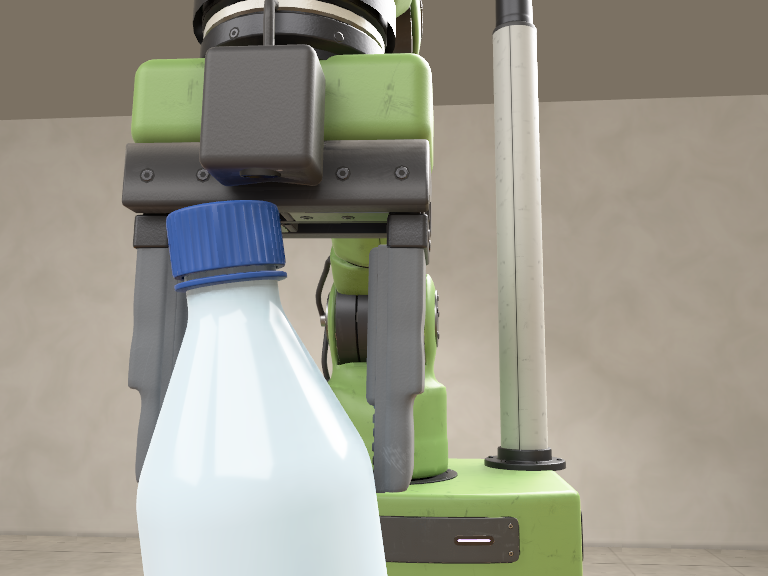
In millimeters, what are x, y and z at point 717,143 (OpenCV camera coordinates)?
(2273, -985, 4733)

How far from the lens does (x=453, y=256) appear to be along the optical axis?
479.2 cm

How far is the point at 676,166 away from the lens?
4.738 meters

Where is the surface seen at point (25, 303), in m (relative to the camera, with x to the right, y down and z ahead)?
(-2.589, 0.112, 5.017)

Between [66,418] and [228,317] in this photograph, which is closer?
[228,317]

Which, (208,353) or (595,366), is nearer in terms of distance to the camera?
(208,353)

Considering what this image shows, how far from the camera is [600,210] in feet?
15.567

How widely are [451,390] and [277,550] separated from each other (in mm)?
4582

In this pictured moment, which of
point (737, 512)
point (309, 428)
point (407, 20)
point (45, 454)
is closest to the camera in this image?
point (309, 428)

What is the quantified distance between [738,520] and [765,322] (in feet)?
4.218

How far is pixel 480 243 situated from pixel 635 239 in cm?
104.1

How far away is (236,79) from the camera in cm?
19.3

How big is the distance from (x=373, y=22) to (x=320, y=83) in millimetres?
42

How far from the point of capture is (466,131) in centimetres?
489.5

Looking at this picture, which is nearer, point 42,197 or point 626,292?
point 626,292

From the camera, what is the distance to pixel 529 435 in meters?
0.758

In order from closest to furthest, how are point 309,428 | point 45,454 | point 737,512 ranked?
point 309,428 < point 737,512 < point 45,454

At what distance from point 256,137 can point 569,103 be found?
5.011 meters

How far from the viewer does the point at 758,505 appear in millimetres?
4425

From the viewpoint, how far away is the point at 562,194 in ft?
15.686

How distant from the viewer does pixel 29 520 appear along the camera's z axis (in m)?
4.817

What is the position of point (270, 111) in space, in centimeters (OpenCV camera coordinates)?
(-3.1, -4.9, 19.1)

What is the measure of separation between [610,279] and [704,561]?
5.942 feet
